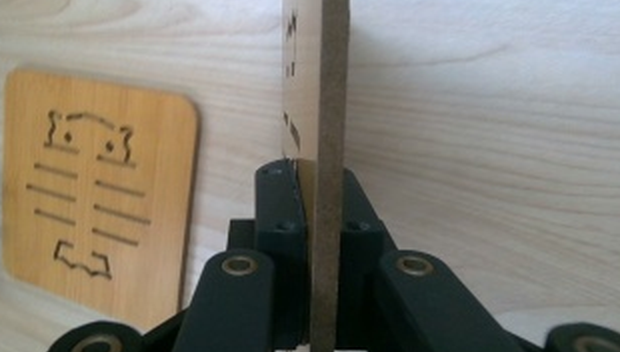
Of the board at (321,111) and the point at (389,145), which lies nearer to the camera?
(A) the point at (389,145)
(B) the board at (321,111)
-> B
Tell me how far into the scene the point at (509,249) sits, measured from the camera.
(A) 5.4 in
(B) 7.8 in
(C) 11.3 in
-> B
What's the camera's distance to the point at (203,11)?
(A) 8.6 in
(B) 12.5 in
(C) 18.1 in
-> A
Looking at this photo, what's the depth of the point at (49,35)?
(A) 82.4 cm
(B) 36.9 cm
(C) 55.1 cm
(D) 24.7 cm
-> D
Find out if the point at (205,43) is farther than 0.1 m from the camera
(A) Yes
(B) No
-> A
